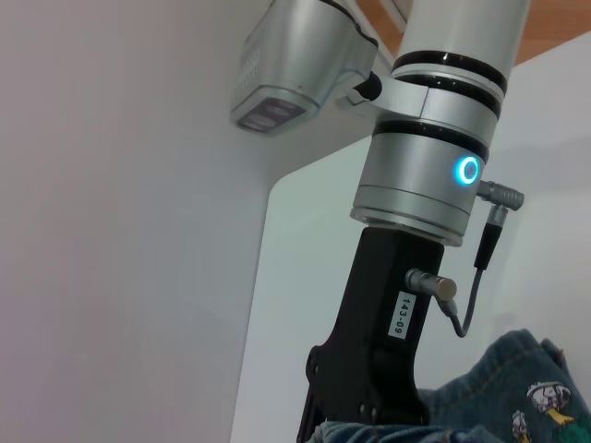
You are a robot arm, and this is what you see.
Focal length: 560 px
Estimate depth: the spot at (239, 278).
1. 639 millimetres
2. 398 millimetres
1
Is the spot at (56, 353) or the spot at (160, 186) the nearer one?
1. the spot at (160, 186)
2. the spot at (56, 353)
2
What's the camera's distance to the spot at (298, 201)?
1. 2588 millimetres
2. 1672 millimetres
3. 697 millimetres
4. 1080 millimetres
3
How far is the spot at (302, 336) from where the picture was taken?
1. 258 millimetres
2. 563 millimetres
2
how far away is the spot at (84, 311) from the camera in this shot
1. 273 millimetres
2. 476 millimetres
2
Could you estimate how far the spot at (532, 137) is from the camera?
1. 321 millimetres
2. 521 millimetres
2
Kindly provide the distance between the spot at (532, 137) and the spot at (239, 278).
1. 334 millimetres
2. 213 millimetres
1
